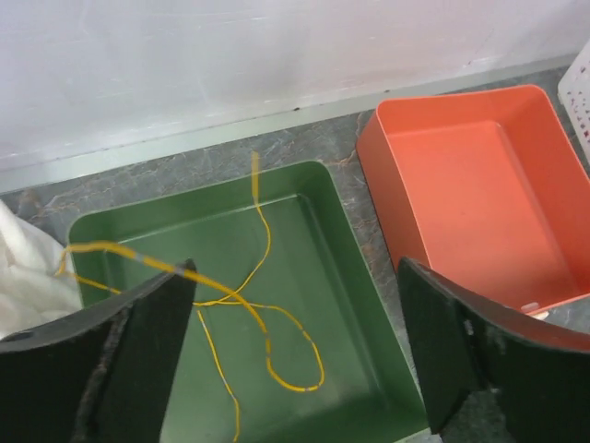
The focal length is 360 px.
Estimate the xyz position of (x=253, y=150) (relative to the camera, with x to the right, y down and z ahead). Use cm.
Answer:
(-4.3, -6.6, 33.3)

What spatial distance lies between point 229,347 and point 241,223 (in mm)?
99

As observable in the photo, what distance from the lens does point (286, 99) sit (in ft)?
1.16

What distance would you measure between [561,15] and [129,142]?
0.46 m

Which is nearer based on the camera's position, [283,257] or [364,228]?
[283,257]

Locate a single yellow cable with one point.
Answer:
(268, 350)

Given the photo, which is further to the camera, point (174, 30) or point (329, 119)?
point (329, 119)

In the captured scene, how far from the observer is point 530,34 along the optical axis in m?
0.40

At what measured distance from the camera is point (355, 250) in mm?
264

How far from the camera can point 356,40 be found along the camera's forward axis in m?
0.31

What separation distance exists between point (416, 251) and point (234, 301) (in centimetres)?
14.7

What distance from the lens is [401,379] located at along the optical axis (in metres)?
0.25

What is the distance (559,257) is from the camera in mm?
354

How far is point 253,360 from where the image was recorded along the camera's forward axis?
10.82 inches

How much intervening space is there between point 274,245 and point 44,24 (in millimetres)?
207

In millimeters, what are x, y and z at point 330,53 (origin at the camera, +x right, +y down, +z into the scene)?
(26, -147, 314)

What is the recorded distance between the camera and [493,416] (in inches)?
3.03

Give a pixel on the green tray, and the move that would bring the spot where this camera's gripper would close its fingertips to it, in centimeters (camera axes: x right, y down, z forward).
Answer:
[359, 277], offset (4.6, 2.2, 12.0)

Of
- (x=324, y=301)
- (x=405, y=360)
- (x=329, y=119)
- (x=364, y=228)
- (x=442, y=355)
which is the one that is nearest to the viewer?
(x=442, y=355)
